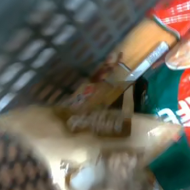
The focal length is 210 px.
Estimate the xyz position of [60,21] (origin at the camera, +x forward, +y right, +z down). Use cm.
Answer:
(24.6, -4.0, -8.5)

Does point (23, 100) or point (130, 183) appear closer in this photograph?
point (130, 183)

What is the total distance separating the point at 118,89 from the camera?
10.94 inches

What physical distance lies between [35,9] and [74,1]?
45 millimetres

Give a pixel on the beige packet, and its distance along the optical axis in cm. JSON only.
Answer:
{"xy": [92, 136], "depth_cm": 21.9}

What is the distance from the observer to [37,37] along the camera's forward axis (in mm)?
243

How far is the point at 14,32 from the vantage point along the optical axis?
224mm

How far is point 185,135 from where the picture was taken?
0.778ft

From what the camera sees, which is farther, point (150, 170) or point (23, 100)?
point (23, 100)

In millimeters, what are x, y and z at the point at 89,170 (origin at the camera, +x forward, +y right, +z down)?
(254, -6, 90)

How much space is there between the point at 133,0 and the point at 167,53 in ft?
0.284

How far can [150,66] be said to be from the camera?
0.906 ft

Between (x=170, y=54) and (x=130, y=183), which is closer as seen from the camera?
(x=130, y=183)

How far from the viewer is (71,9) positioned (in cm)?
24.5

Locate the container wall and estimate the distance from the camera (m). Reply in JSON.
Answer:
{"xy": [14, 64], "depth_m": 0.247}

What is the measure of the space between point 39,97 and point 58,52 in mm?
73

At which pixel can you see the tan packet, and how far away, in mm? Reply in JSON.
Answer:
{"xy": [146, 50], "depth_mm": 287}

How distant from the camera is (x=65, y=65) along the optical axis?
29.6 centimetres
